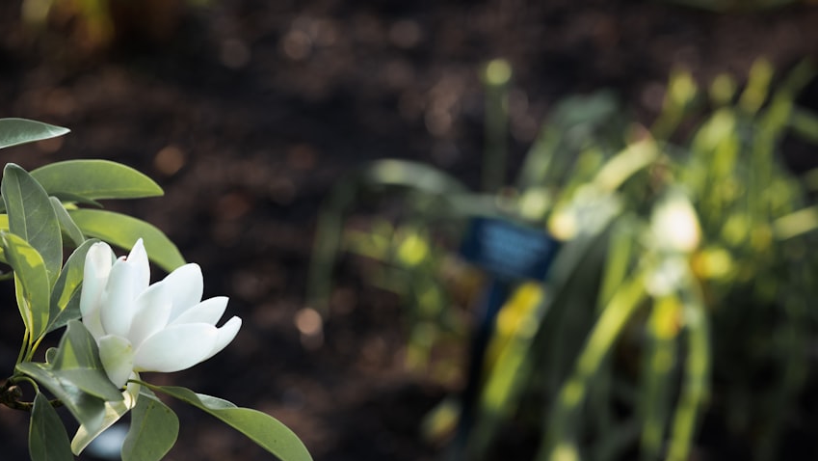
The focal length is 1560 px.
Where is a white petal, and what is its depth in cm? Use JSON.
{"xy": [94, 284], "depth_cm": 65.2}
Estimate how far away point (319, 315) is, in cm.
199.1
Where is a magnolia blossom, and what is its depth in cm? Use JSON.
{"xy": [149, 314], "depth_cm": 65.7}
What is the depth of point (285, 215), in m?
2.212
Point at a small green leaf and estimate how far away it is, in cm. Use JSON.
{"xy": [255, 432], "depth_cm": 65.7}
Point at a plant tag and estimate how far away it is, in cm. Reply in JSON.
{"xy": [509, 249], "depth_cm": 158.1}
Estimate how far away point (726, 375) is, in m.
1.771
